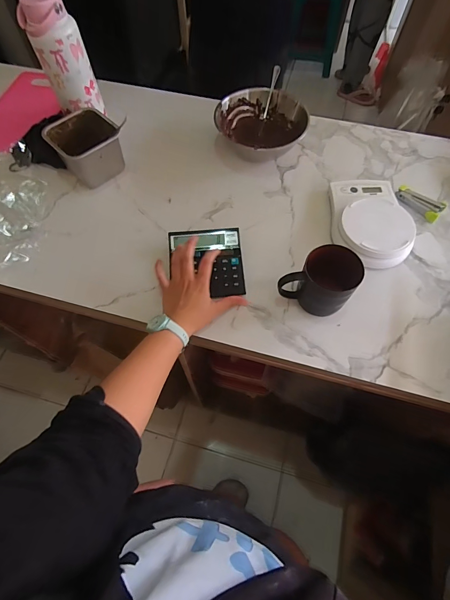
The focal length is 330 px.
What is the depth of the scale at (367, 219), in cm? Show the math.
Endpoints: (373, 180), (374, 269)
Real size ~ 16.5 cm
Apparent size = sqrt((374 - 373)**2 + (269 - 180)**2) = 89 px
Distance from the camera = focal length * real size / apparent size = 330 * 16.5 / 89 = 61.2 cm
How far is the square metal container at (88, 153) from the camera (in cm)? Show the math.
Endpoints: (41, 134), (119, 134)
Real size ~ 15.5 cm
Apparent size = 119 - 41 = 78 px
Distance from the camera = focal length * real size / apparent size = 330 * 15.5 / 78 = 65.6 cm
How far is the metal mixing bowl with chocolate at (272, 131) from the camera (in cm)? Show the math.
Endpoints: (214, 123), (309, 123)
Real size ~ 20.3 cm
Apparent size = 309 - 214 = 95 px
Distance from the camera = focal length * real size / apparent size = 330 * 20.3 / 95 = 70.5 cm
